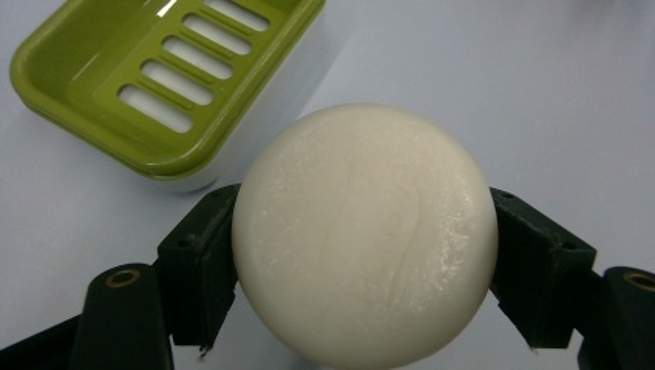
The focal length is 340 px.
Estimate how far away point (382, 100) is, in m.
0.188
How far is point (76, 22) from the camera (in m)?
0.149
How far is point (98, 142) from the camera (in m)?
0.130
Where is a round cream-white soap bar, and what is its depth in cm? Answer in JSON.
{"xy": [365, 232], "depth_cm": 7.4}
